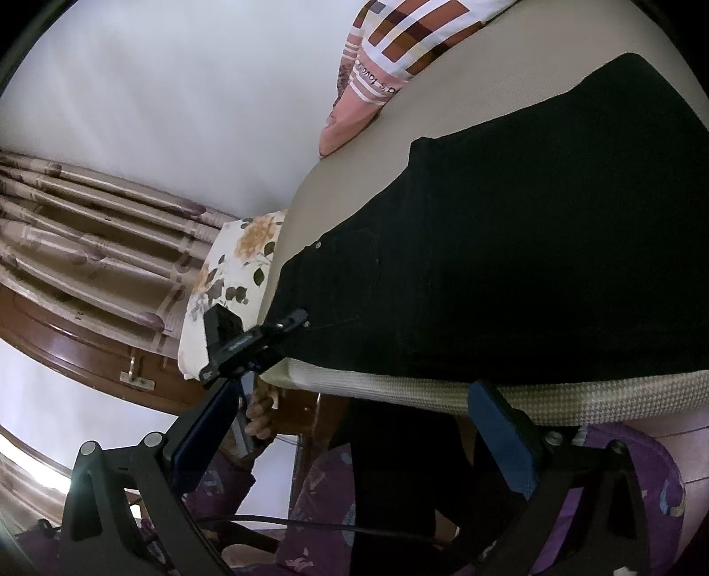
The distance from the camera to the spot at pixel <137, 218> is 0.893 m.
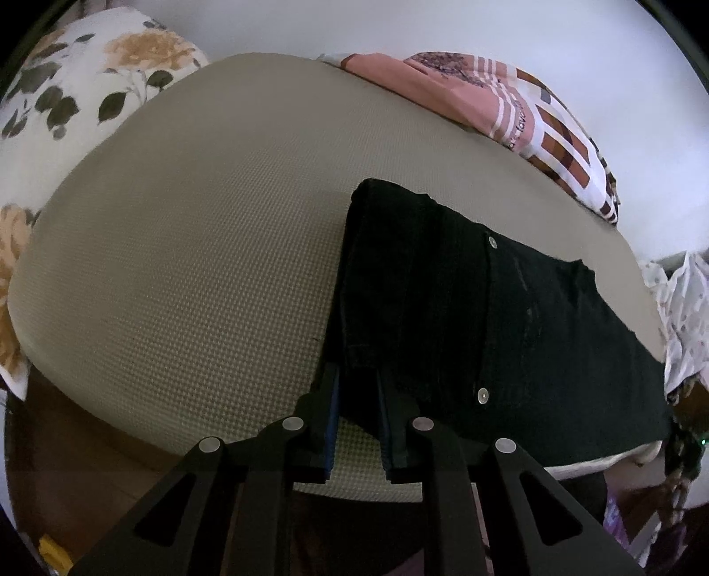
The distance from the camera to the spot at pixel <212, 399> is 0.127 m.
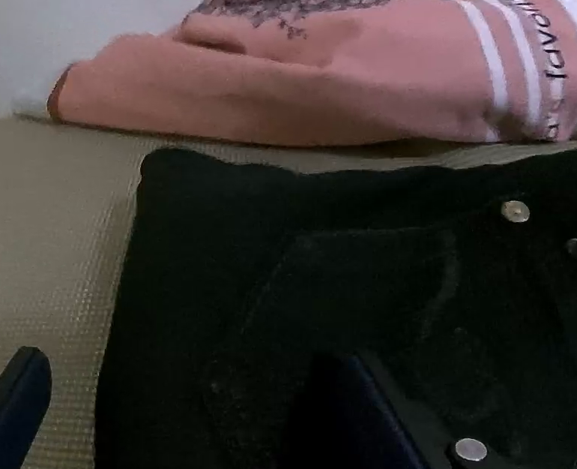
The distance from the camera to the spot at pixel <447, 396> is 0.119 m.
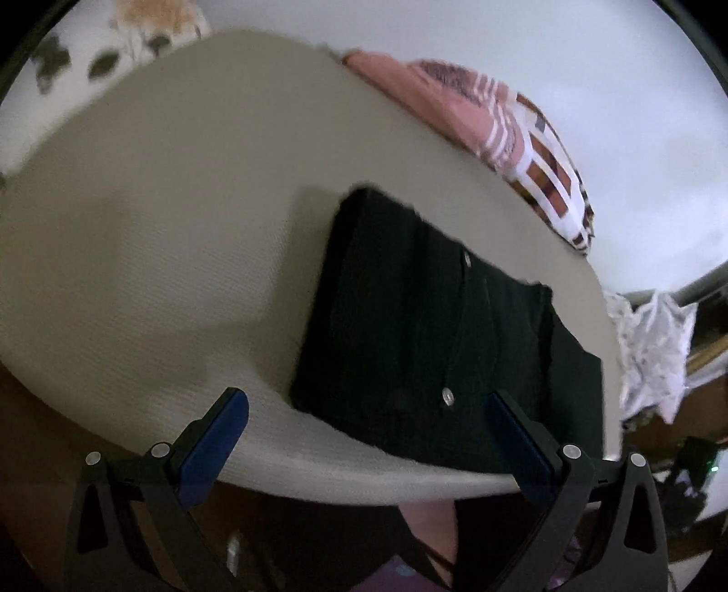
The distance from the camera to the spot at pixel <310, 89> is 0.274 m.
